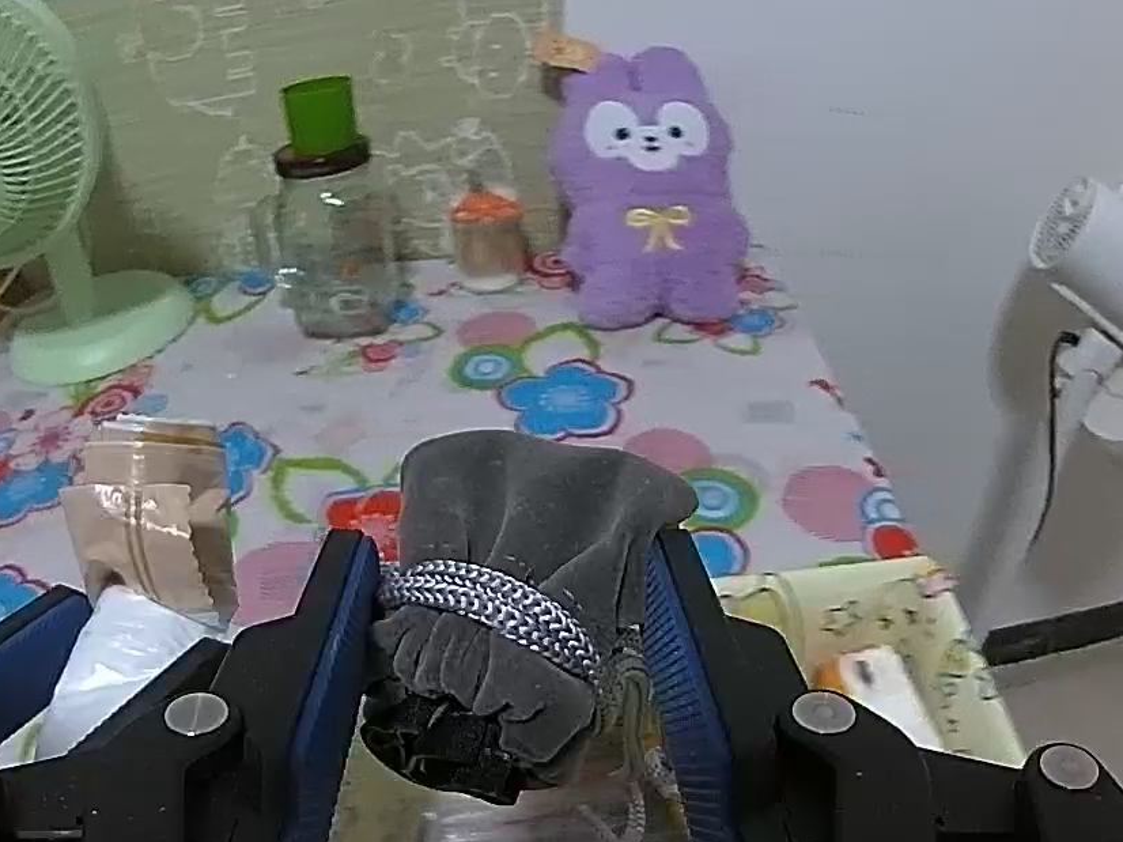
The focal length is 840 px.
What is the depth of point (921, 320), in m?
0.76
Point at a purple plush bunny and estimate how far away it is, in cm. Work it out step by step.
Location: (638, 148)
Opposite edges: (567, 199), (727, 178)
Span in the image = sqrt((727 - 567)^2 + (199 - 178)^2) = 161 px
Physical span: about 12.1 cm
Depth = focal length * physical span / span in the image = 840 * 12.1 / 161 = 63.1 cm
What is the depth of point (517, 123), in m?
0.69
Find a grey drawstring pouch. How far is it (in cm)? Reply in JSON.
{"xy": [502, 641], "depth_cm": 10.3}
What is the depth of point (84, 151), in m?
0.51
